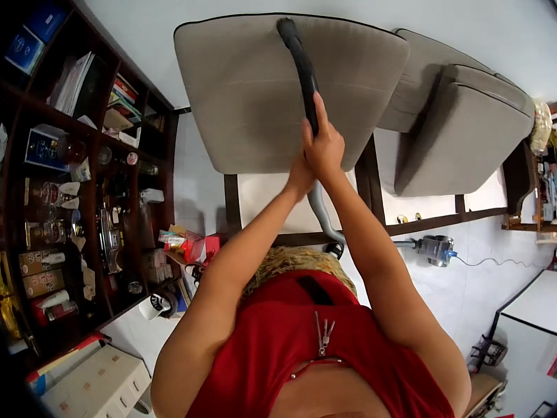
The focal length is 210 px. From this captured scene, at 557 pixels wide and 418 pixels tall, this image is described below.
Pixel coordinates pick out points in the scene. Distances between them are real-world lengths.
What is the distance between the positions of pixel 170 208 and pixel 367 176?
1296mm

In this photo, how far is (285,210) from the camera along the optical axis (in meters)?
0.45

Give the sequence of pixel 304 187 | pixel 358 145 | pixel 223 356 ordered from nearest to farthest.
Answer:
pixel 223 356 < pixel 304 187 < pixel 358 145

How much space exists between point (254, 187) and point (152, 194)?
0.60 metres

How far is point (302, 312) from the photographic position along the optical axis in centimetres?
32.0

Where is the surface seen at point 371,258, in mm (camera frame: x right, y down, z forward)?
(156, 87, 333)

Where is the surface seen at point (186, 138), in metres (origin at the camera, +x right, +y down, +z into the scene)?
(-0.671, -0.491, 1.378)

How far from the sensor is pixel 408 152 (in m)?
1.01

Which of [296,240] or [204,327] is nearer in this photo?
[204,327]

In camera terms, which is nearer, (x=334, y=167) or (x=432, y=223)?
(x=334, y=167)

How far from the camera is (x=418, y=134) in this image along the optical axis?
0.89 meters

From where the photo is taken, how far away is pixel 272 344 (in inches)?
9.59

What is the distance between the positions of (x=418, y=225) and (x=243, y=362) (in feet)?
4.47

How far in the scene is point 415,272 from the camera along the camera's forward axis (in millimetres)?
1446

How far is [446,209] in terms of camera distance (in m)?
1.14

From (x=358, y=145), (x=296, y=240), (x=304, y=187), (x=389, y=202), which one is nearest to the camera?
(x=304, y=187)

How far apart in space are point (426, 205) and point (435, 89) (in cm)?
74.7

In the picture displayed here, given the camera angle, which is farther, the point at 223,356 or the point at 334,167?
the point at 334,167

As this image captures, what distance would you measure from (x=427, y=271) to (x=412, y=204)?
74.3 cm

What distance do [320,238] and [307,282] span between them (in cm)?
110.2

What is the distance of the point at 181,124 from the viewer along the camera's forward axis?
137.1cm

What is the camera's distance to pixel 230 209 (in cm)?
114.7

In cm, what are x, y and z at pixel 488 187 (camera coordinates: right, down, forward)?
(169.5, -14.7, 109.4)
